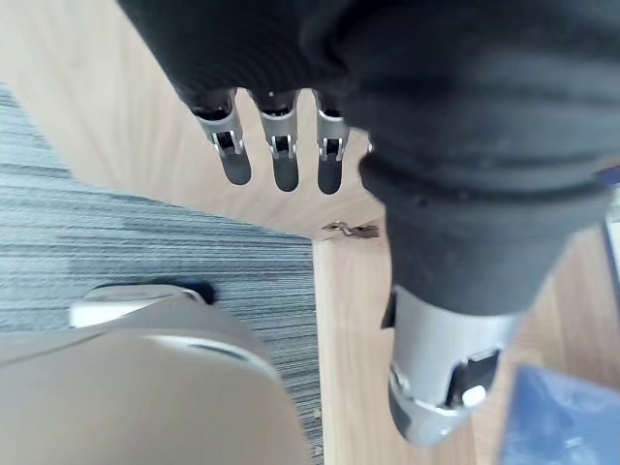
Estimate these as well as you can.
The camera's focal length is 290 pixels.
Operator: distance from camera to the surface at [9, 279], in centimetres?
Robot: Maybe 43.7 centimetres.
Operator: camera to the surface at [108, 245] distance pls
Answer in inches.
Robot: It's about 19.8 inches away.
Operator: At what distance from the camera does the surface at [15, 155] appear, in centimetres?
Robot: 46.7 centimetres, roughly.
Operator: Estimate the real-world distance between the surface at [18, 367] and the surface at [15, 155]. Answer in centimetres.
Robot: Just about 56.9 centimetres.
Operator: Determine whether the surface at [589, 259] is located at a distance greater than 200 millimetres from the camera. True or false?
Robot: True.
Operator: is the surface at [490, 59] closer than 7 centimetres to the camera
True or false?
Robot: True.
